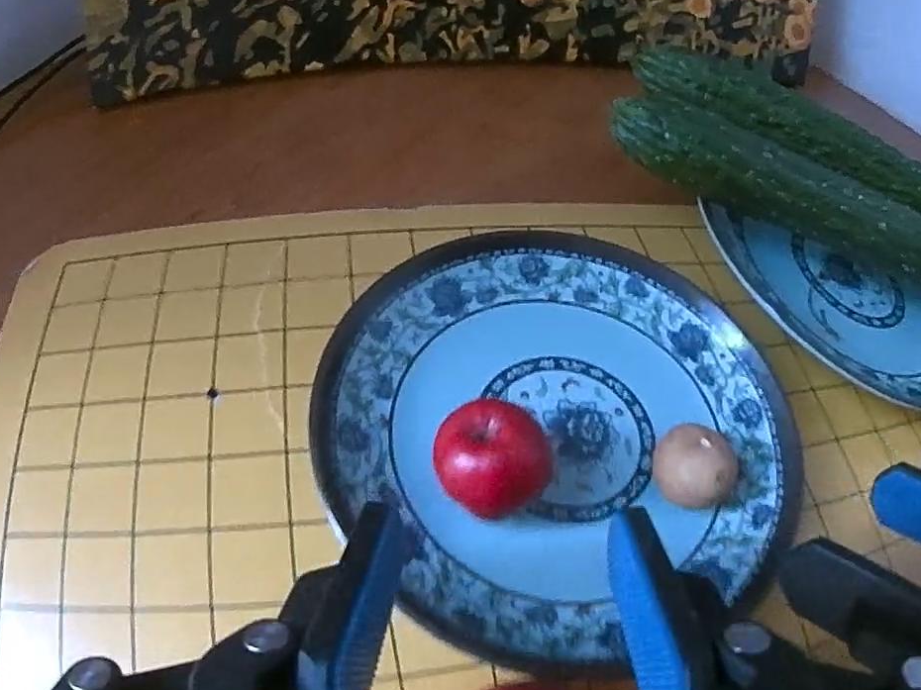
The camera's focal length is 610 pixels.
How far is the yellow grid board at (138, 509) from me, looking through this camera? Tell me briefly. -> The camera sees the yellow grid board at (138, 509) at a depth of 5.8 inches.
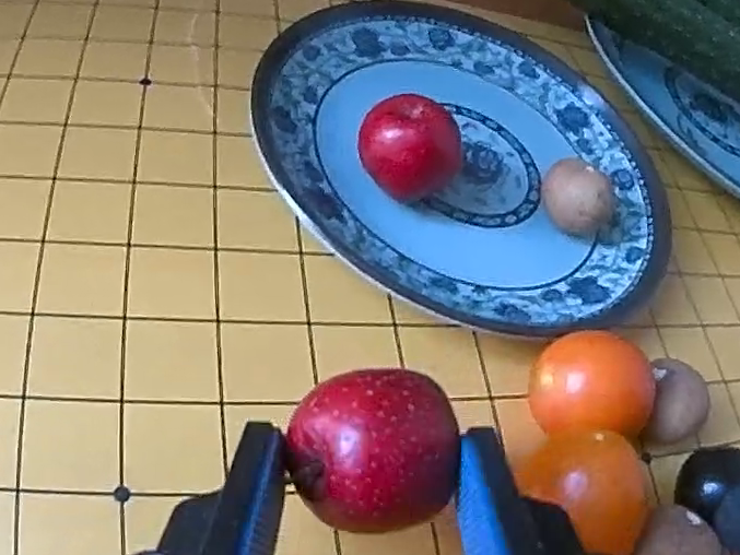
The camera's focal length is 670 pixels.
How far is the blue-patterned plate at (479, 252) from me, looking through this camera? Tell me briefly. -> The camera sees the blue-patterned plate at (479, 252) at a depth of 7.8 inches.
